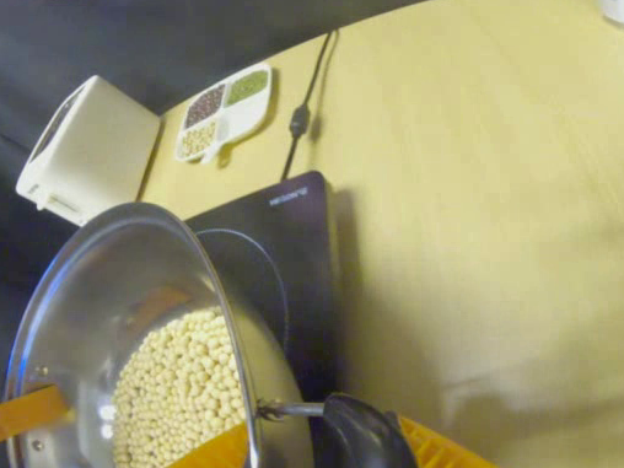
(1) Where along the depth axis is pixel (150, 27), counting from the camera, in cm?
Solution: About 46.0 centimeters.
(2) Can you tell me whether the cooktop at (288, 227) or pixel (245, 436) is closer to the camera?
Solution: Pixel (245, 436).
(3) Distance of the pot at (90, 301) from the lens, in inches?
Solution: About 9.9 inches.
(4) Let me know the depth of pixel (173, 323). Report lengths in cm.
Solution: About 24.1 centimeters.
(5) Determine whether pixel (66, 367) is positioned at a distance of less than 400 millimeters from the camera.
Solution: Yes.
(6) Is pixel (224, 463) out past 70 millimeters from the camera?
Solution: Yes.
